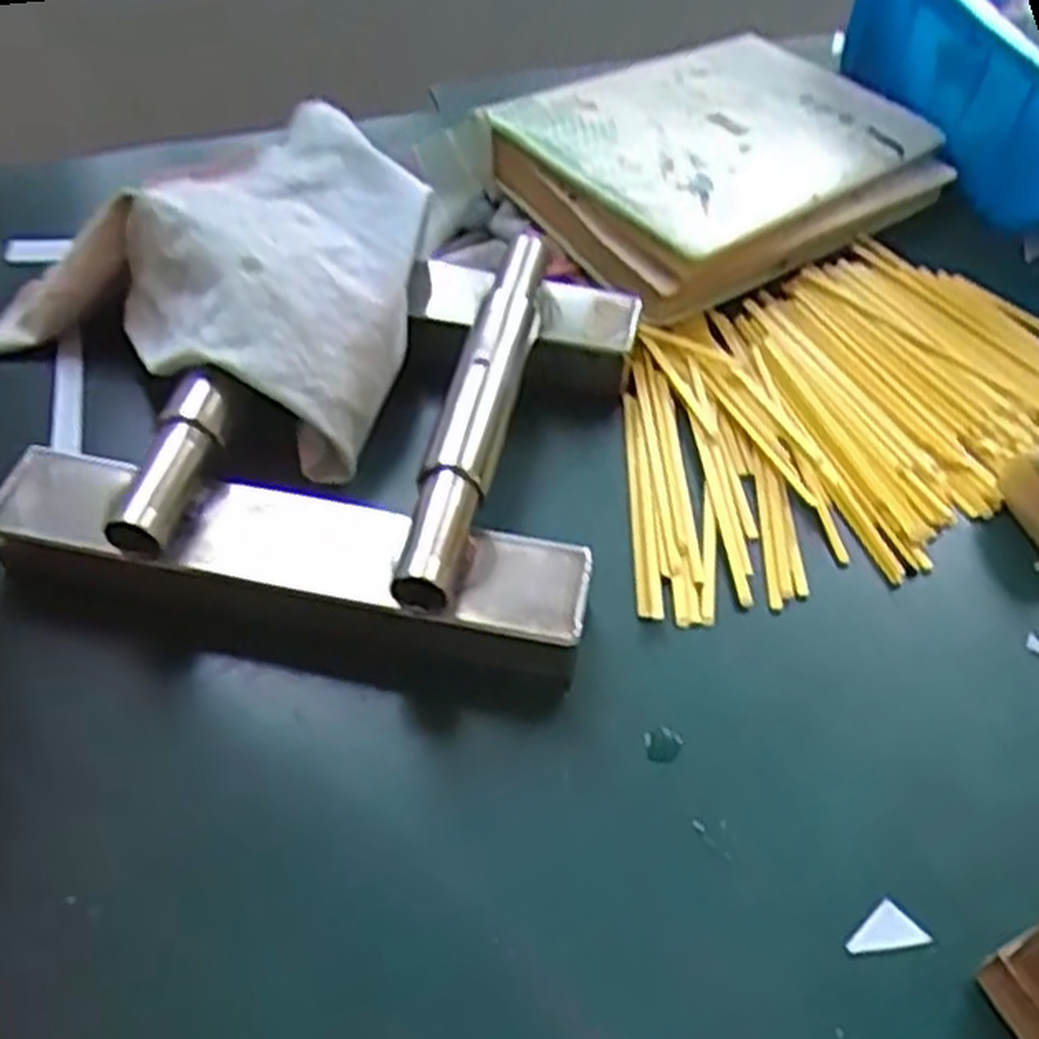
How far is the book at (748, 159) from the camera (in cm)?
51.8
